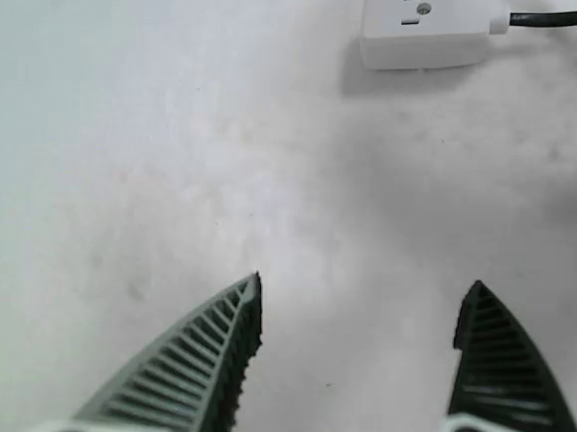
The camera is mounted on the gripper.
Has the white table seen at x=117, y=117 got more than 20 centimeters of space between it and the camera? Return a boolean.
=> True
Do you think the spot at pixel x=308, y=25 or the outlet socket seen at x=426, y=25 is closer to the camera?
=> outlet socket seen at x=426, y=25
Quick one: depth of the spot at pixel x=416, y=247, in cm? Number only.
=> 16.8
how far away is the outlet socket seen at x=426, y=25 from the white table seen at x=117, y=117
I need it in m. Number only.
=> 0.158
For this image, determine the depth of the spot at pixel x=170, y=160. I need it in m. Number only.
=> 0.216
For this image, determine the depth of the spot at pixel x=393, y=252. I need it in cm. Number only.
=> 17.0
